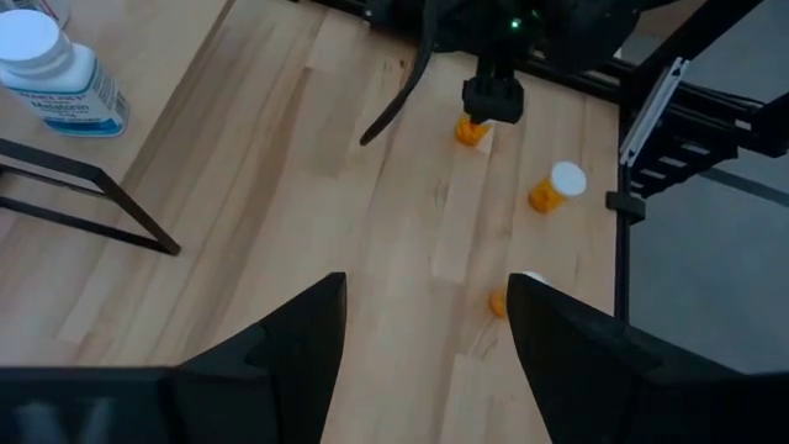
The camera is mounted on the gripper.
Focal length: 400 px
### Are the gripper fingertips closer than 20 cm to the white bottle at (53, 73)? True or false?
false

